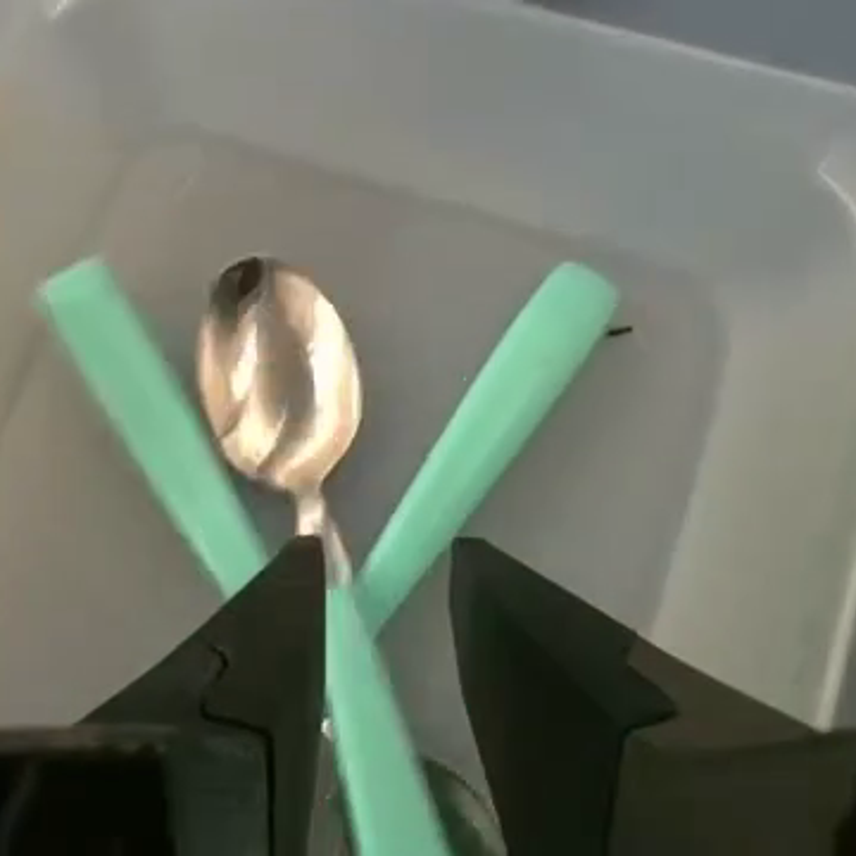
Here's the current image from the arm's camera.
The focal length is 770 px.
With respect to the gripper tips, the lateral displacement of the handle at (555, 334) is 2 inches to the right.
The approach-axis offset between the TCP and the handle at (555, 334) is 3 inches.
